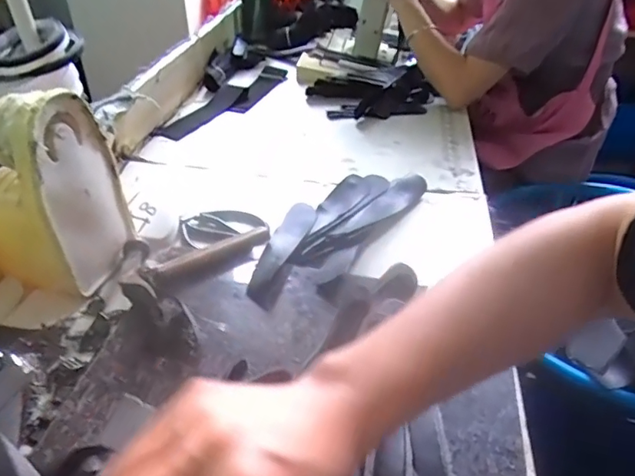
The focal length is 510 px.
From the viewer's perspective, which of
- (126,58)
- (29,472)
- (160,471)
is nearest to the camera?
(160,471)

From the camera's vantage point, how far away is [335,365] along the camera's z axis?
0.926 ft

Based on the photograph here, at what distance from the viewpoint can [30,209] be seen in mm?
459

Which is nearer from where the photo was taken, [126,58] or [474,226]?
[474,226]

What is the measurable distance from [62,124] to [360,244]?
0.328m

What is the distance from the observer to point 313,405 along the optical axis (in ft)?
0.851

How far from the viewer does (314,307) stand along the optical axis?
49.9 centimetres

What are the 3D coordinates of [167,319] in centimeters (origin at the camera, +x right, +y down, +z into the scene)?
(-14.0, 7.7, 47.6)

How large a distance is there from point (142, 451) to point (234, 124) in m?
0.712

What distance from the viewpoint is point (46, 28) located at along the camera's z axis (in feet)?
1.959

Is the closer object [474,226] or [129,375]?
[129,375]

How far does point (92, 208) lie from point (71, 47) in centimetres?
22.6

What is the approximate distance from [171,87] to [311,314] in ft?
1.955

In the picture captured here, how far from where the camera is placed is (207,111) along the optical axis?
925mm

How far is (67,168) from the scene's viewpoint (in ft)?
1.563

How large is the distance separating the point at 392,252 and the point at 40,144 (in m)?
0.389

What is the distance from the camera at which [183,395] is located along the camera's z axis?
0.250 metres

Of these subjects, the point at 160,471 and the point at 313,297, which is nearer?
the point at 160,471

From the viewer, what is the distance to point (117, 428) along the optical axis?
0.338m

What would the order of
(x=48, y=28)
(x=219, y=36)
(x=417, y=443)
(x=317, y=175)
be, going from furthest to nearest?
(x=219, y=36), (x=317, y=175), (x=48, y=28), (x=417, y=443)

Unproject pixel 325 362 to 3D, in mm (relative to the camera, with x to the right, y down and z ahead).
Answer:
(4, 70, 286)

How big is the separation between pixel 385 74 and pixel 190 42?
1.222 feet

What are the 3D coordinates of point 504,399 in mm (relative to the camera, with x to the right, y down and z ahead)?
(153, 132, 423)
